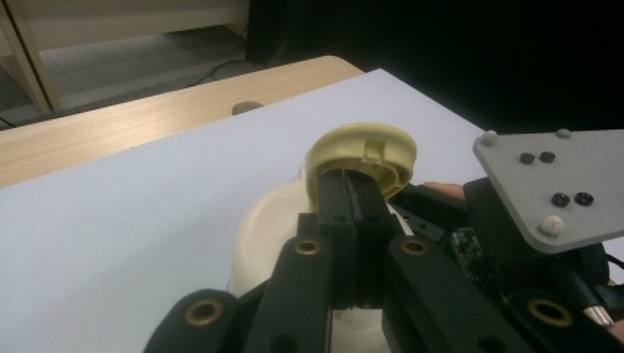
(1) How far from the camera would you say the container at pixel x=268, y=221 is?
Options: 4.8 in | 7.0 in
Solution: 4.8 in
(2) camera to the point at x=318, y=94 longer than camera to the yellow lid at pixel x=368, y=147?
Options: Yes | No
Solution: Yes
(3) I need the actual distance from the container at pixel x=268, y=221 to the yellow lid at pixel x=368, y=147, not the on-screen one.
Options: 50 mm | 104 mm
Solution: 50 mm
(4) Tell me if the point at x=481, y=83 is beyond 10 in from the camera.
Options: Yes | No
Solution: Yes
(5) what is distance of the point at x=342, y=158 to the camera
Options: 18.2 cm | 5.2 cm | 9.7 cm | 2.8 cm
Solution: 9.7 cm
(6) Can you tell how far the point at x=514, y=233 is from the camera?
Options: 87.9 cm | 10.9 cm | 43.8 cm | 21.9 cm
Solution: 10.9 cm
